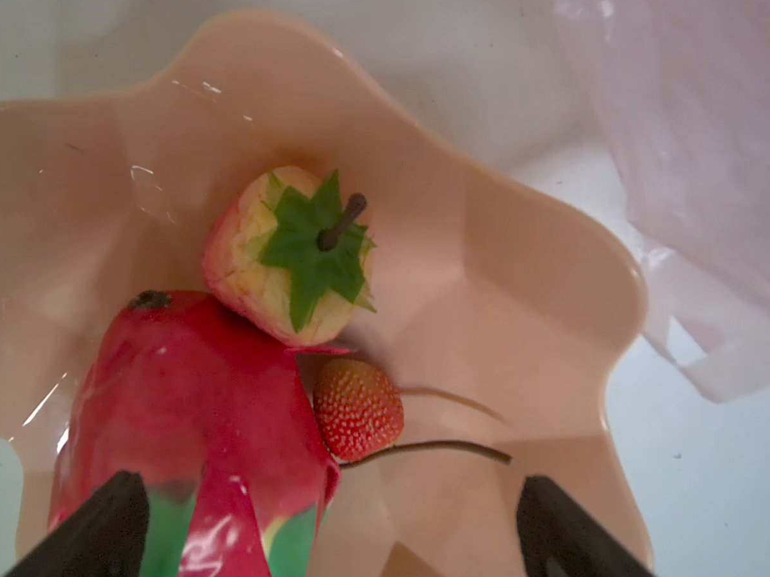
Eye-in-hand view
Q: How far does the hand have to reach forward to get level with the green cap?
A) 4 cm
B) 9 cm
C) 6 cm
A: A)
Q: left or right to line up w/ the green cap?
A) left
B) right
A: A)
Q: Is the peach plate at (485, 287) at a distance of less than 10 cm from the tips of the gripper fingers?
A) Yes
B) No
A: A)
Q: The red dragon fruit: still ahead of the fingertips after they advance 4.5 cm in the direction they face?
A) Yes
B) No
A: B)
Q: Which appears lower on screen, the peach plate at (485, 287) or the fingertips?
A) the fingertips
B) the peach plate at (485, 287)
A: A)
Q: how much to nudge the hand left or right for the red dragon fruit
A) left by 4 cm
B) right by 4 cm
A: A)
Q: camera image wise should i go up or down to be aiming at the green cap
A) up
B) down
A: A)
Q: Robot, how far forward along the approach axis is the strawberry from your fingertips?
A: 6 cm
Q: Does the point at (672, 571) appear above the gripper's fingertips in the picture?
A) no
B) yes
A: A)
